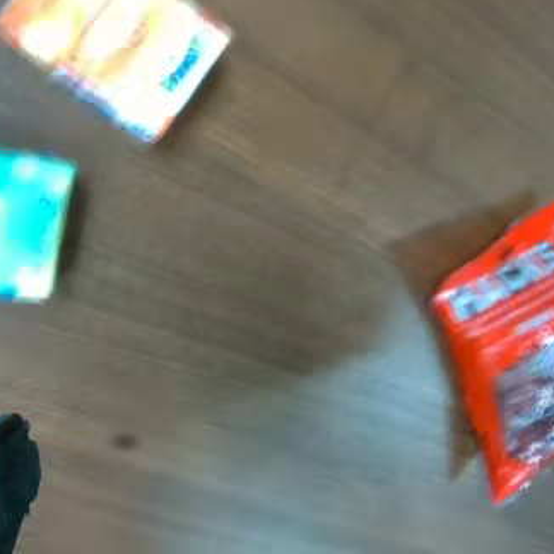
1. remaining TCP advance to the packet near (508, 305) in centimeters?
21.1 centimetres
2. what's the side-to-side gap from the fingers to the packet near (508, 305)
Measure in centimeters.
11.6 centimetres right
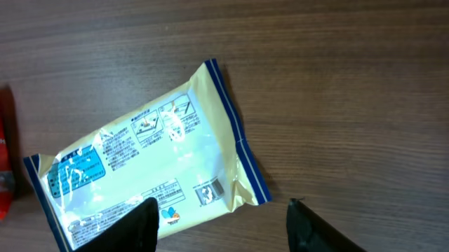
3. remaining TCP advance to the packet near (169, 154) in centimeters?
10.1 centimetres
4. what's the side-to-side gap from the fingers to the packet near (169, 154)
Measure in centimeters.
4.8 centimetres left
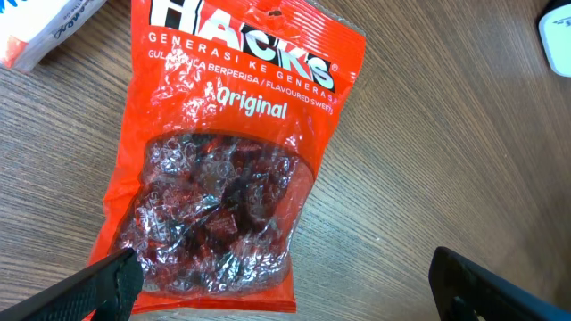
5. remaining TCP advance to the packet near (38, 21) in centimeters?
2.5 centimetres
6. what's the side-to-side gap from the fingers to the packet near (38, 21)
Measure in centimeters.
7.3 centimetres left
